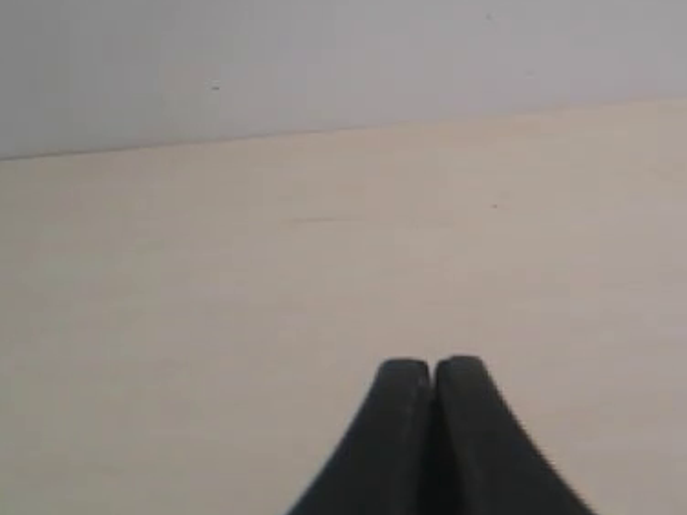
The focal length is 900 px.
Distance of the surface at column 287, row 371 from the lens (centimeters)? Somewhere near 45.4 cm.
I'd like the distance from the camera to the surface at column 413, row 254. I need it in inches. The surface at column 413, row 254 sits about 20.7 in away.
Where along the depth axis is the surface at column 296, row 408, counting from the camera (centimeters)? 43.1 cm from the camera.
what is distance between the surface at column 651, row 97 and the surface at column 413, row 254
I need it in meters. About 0.264 m, straight-line.
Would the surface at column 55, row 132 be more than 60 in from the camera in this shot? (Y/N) N
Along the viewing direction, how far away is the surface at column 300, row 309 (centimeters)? About 49.6 cm.
